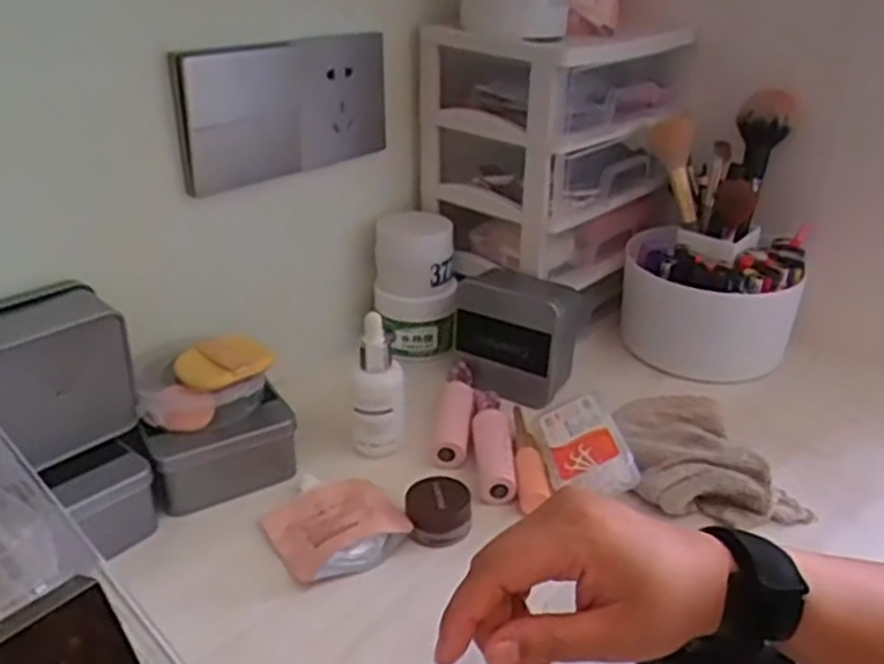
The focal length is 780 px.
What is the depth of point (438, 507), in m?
0.47
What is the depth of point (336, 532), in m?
0.46
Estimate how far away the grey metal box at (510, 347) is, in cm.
61.1
